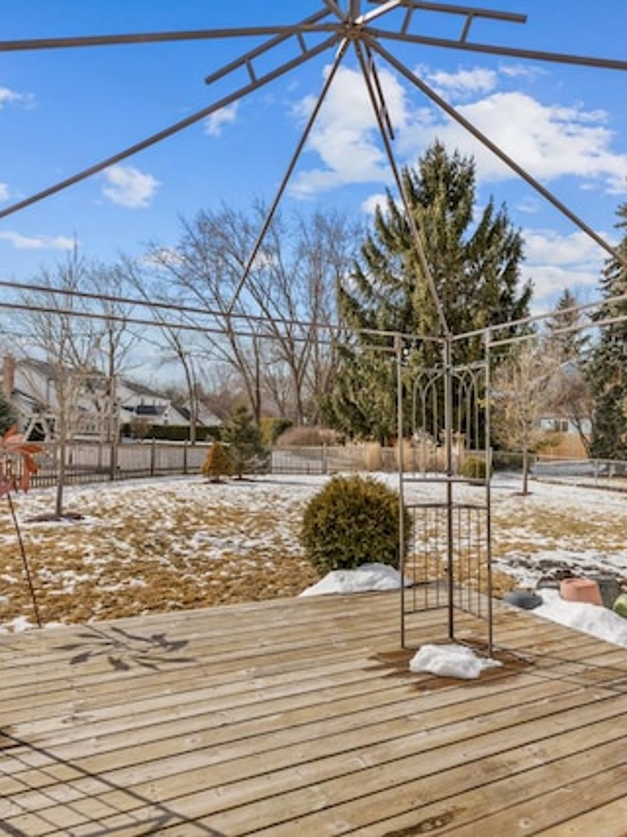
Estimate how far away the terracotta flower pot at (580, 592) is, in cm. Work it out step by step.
Endpoints: (559, 587), (601, 593)
Physical size ~ 37.4 cm
Apparent size = sqrt((601 - 559)**2 + (593 - 587)**2) = 42 px
Focal length ~ 590 px
Distance = focal length * physical size / apparent size = 590 * 37.4 / 42 = 525.4 cm
